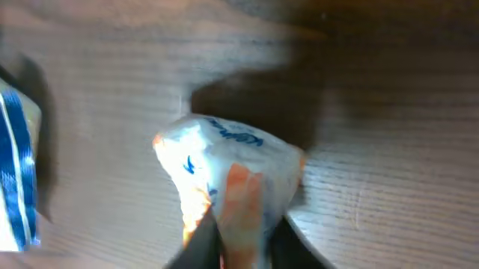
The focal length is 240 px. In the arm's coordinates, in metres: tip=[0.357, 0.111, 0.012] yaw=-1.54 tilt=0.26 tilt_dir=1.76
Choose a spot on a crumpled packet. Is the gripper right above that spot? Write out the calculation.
Crumpled packet: pixel (224, 161)
Spot straight below the gripper: (249, 185)
Gap right in the image ~ -0.003 m
Gap up in the image ~ 0.032 m
Image right, in the arm's axes = (cos(yaw), sin(yaw)) = (cos(-1.54), sin(-1.54)) = (0.031, -1.000)
Image up, in the arm's axes = (-sin(yaw), cos(yaw)) = (1.000, 0.031)
Move = gap right * image right + gap up * image up = -0.003 * (0.031, -1.000) + 0.032 * (1.000, 0.031) = (0.032, 0.004) m
Goal = tip + move = (0.357, 0.111) + (0.032, 0.004) = (0.389, 0.115) m
Distance to move = sqrt(0.032**2 + 0.004**2) = 0.032 m
Lined up (within 0.02 m)? 0.032 >= 0.02, so no
